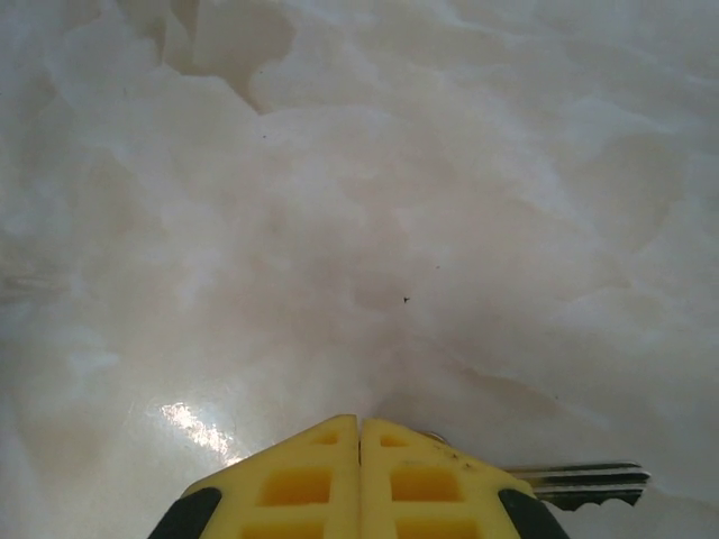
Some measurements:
(1) What distance separates the silvery key at (590,484) from the camera?
A: 32 mm
B: 54 mm
C: 19 mm
D: 90 mm
Solution: D
(2) Could you tell me how far apart the silvery key at (590,484) and the spot at pixel (470,490) really are?
A: 85 mm
B: 43 mm
Solution: B
(3) Give me the range from the camera to the spot at pixel (680,372).
A: 41 mm
B: 89 mm
Solution: B
(4) How far is the spot at pixel (680,372) away from the spot at pixel (574,382) (mm)?
Solution: 21 mm
(5) The spot at pixel (408,49) — depth?
A: 108 mm
B: 51 mm
Solution: A
(6) The spot at pixel (574,382) is how far from the camera?
A: 93 mm
B: 61 mm
Solution: A
